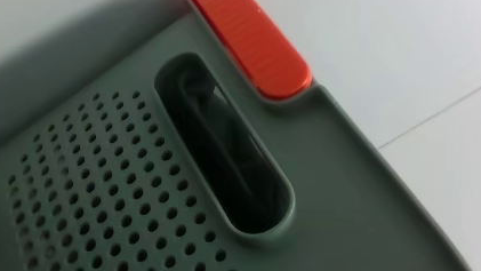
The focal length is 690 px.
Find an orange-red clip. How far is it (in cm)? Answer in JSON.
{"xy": [250, 33], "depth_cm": 32.2}
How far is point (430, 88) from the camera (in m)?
0.538
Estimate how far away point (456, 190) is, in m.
0.654
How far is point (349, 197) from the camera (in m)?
0.267
